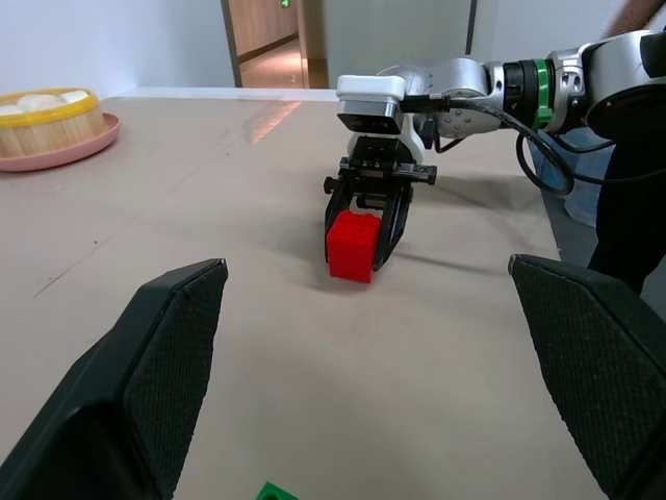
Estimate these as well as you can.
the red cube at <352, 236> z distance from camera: 27.5 centimeters
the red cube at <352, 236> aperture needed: 3.3 centimeters
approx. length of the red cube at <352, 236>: 4.6 centimeters
